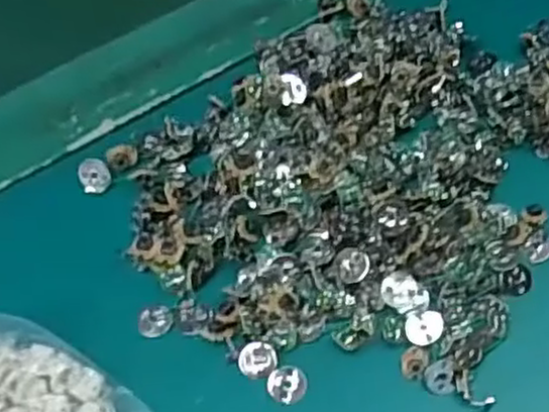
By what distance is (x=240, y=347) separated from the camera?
0.321 m

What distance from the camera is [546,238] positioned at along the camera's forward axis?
33.0 centimetres

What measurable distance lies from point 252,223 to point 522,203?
12.8 cm

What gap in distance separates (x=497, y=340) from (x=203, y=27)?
0.227 metres

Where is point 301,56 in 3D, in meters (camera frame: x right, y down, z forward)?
(0.015, -0.075, 0.385)

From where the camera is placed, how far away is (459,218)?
13.17 inches

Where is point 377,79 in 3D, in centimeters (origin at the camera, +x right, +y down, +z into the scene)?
(5.2, -6.3, 37.0)

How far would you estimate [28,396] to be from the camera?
1.041 feet

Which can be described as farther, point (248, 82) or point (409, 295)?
point (248, 82)

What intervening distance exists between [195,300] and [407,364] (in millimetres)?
98

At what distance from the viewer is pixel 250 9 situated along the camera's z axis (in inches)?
16.45

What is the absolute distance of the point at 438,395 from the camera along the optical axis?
30.3 cm

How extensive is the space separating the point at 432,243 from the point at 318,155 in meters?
0.068

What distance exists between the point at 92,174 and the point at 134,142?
0.97 inches

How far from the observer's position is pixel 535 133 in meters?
0.359

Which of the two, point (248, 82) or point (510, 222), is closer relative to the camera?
point (510, 222)

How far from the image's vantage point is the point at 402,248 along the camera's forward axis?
0.329 m

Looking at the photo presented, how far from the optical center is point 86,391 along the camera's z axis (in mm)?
317

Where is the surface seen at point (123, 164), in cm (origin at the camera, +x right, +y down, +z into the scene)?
(-6.9, -1.9, 37.4)

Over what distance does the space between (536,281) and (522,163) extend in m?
0.064

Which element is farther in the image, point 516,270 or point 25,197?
point 25,197
